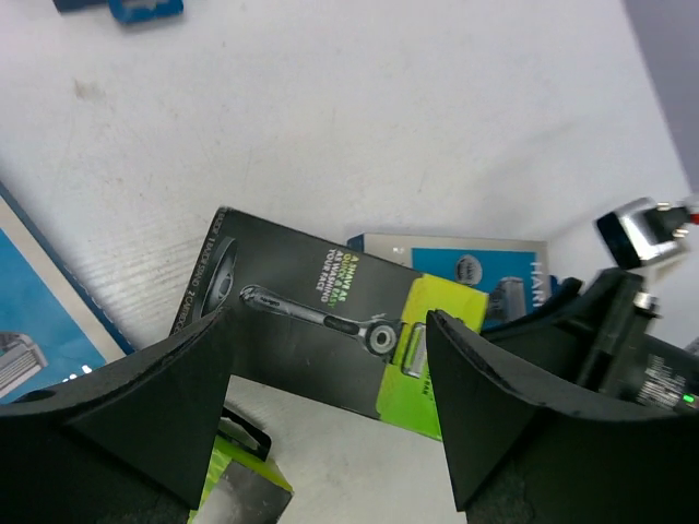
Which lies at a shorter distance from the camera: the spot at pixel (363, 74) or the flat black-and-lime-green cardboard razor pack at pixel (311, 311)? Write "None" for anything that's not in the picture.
the flat black-and-lime-green cardboard razor pack at pixel (311, 311)

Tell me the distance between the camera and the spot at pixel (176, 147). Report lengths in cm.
about 31.8 cm

